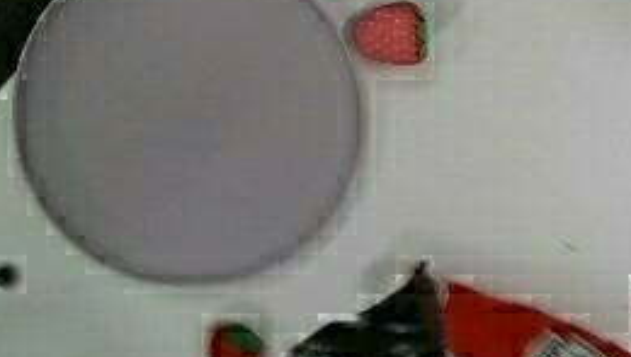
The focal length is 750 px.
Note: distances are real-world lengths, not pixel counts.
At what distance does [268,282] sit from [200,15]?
206 millimetres

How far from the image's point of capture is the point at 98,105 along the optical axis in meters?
0.557

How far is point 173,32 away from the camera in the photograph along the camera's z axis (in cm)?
55.4

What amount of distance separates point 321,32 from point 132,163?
16.6cm

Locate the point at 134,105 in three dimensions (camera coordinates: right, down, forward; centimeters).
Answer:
(-12.8, -5.2, 55.4)

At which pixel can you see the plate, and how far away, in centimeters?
(190, 110), 55.5 centimeters

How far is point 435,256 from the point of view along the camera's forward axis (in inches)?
22.58

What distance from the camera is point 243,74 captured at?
0.551 metres

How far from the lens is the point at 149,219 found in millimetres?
558

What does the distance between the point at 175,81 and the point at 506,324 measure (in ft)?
0.977

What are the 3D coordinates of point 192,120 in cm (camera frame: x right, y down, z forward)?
(-8.8, -4.2, 55.6)

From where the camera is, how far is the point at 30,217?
2.006 feet

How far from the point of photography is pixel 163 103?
55.5 centimetres

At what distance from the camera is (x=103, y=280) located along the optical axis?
23.77 inches

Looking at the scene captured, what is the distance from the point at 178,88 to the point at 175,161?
53mm
